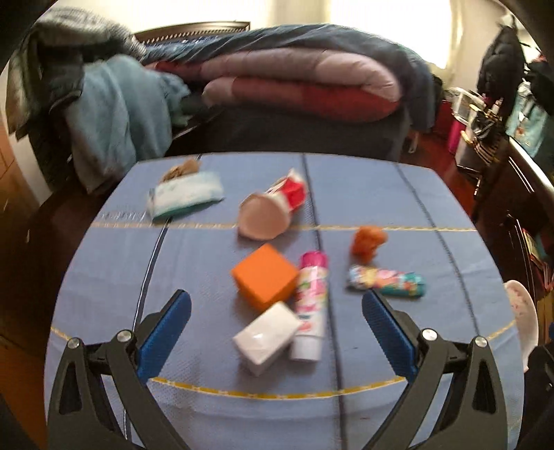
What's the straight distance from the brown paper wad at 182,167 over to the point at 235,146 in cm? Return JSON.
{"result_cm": 41.5}
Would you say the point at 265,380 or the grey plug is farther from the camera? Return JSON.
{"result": null}
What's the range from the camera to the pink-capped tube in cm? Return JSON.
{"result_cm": 14.4}
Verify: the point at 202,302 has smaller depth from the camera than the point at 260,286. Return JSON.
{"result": false}
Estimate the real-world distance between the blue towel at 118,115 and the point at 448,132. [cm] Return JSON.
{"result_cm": 288.7}
